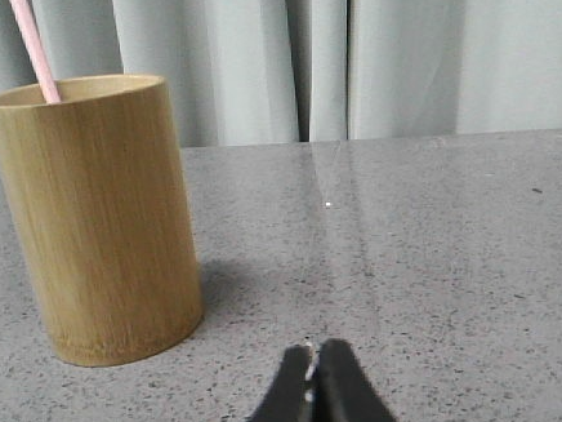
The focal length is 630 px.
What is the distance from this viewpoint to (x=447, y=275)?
1.195 feet

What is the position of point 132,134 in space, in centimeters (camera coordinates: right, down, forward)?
(-6.5, -3.3, 28.3)

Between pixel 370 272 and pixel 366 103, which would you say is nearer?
pixel 370 272

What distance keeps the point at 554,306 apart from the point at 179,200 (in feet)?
0.65

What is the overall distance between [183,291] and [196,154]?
1.231ft

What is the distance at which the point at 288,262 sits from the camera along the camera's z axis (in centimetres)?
40.5

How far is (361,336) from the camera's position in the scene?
12.34 inches

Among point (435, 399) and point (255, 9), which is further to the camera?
point (255, 9)

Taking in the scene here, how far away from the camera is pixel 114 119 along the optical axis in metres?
0.28

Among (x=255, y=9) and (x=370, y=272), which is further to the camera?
(x=255, y=9)

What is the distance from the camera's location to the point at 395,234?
1.410 ft

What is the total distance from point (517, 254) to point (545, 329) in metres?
0.09

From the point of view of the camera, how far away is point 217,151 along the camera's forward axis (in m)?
0.69

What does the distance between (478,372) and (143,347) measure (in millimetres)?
158

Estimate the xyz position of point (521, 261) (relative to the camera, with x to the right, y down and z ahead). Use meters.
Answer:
(0.143, 0.030, 0.372)

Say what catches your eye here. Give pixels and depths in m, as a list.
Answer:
- holder [96, 218]: 0.285 m
- chopstick [19, 10]: 0.305 m

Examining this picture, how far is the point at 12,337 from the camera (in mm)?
350

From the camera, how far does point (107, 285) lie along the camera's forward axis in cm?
29.7
